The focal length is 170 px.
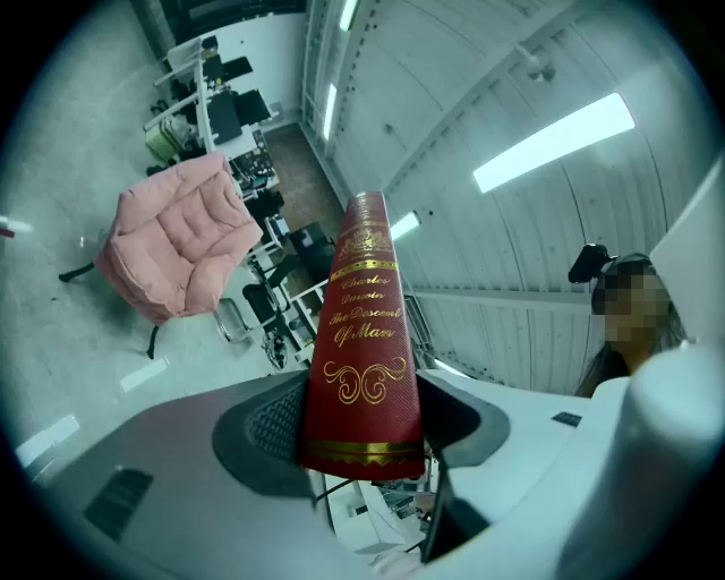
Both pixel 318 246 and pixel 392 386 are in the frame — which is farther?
pixel 318 246

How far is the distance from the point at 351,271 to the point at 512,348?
116.58 inches

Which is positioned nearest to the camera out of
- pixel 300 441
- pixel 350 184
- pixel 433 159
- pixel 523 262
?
pixel 300 441

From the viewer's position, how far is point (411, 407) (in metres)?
0.064

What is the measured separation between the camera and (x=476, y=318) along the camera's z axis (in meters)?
2.432

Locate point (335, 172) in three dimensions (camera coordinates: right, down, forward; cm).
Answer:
(-76.9, -299.8, 401.1)

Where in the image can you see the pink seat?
[181, 244]

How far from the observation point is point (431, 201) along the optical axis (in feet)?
7.084

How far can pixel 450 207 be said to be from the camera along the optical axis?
6.385ft

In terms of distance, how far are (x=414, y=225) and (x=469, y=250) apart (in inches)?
31.72

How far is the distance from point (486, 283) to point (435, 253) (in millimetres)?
934

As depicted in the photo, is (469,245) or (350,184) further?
(350,184)

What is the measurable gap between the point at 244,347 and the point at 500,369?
3.799 m

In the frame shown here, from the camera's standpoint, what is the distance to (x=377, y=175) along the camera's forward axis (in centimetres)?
285.0

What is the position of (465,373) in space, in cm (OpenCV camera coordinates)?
(214.7, 187.4, 315.8)

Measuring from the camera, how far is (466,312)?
2580mm

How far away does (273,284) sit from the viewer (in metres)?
1.755

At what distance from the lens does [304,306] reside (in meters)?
3.390
